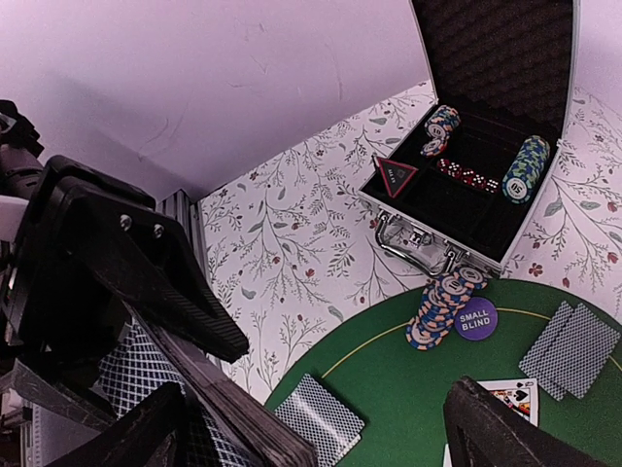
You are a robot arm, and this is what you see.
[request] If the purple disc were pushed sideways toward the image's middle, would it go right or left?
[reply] left
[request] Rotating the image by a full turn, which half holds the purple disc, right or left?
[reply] right
